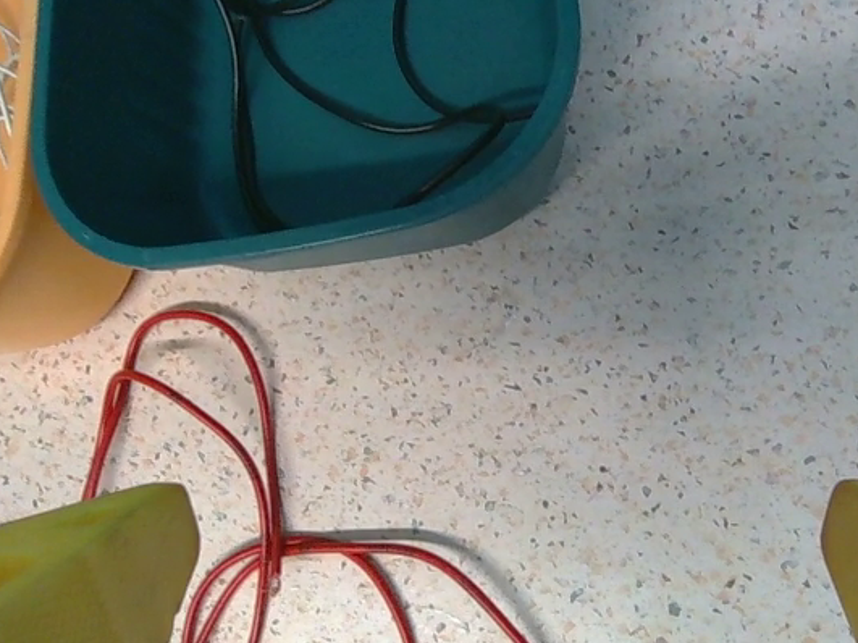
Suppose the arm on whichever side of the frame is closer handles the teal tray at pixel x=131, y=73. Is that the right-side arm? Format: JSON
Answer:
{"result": "no"}
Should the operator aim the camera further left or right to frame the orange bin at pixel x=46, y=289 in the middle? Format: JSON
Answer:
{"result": "left"}
